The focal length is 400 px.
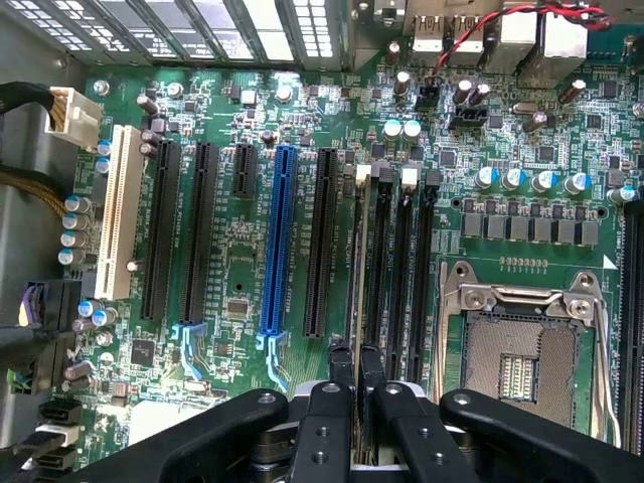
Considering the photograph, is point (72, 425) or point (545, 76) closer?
point (545, 76)

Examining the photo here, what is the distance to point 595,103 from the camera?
0.187 m

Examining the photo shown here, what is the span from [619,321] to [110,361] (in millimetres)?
248

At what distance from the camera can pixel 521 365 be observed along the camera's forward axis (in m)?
0.181

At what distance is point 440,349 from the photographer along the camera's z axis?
18.4cm

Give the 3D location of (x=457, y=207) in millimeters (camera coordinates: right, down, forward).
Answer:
(65, -18, 190)

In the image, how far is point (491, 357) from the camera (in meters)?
0.182

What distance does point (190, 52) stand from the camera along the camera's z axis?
0.196 m

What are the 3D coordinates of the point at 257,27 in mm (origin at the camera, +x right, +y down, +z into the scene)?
(-28, -95, 172)

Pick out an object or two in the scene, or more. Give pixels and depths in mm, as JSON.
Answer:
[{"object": "ram", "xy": [358, 263], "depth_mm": 191}, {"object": "motherboard", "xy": [243, 253], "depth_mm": 200}, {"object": "empty processor socket", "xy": [518, 351], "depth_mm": 181}]

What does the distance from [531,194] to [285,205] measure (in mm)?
117

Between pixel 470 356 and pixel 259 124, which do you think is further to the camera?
pixel 259 124

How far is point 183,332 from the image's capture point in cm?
18.4

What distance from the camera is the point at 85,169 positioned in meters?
0.210

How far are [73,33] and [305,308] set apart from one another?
0.170 meters

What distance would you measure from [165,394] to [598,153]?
0.794 feet

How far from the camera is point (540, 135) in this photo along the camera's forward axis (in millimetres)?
188
